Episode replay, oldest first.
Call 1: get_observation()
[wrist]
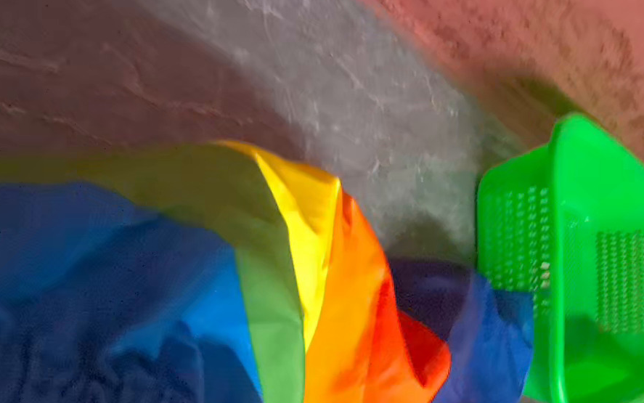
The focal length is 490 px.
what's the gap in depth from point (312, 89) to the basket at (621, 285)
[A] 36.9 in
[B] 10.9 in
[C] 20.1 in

[B] 10.9 in

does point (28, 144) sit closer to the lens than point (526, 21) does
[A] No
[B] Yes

[B] Yes

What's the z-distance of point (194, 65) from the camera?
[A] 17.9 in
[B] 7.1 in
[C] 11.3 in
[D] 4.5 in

[C] 11.3 in

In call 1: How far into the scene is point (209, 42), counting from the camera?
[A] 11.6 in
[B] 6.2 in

[A] 11.6 in

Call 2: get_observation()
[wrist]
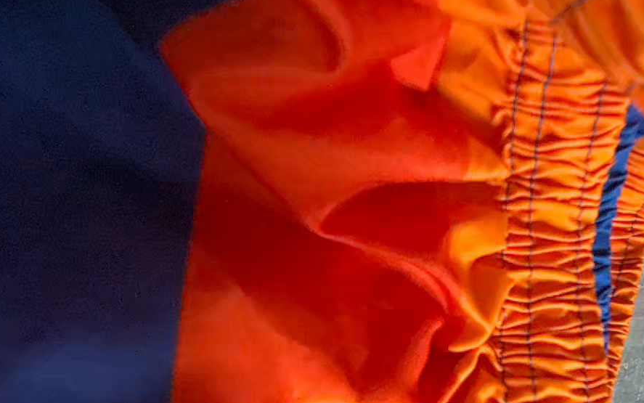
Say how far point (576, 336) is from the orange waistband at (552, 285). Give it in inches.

0.7 in

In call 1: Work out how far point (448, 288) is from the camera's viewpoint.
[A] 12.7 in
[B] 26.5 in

[A] 12.7 in

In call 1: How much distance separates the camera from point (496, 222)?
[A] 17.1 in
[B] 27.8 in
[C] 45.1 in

[A] 17.1 in

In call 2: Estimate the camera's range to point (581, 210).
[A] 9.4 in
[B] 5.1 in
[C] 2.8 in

[B] 5.1 in

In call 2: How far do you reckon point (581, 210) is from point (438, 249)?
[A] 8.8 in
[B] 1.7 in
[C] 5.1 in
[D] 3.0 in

[B] 1.7 in

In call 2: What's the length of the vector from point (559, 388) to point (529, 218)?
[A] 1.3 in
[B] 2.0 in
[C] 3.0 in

[B] 2.0 in

